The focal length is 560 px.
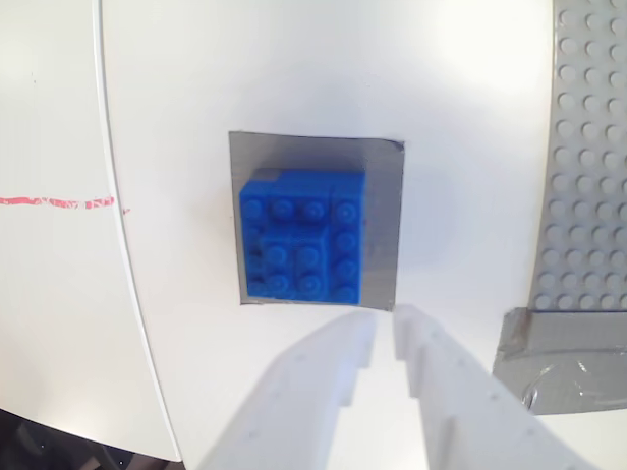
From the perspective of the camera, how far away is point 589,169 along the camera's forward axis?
0.478 ft

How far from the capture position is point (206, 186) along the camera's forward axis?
6.61 inches

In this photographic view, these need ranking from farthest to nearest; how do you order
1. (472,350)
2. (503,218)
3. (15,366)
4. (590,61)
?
(15,366), (472,350), (503,218), (590,61)

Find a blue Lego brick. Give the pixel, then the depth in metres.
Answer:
(301, 234), 0.142 metres

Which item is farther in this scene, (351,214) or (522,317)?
(522,317)

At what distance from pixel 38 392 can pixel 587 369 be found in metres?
0.24

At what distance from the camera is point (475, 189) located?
0.513 feet

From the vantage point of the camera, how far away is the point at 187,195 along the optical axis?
17.0 cm

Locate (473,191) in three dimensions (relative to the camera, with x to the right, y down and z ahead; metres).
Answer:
(0.046, -0.012, 0.157)

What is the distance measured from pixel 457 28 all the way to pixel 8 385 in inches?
10.13

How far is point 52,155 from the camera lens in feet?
0.56

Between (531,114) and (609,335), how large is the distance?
0.09m

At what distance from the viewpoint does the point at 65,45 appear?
0.505ft

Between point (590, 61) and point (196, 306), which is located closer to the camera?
point (590, 61)

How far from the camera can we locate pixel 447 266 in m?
0.17

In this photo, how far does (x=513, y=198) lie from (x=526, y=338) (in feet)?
0.17

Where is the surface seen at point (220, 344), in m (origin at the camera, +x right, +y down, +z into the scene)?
(-0.033, 0.039, 0.192)

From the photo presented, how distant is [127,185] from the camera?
172 mm
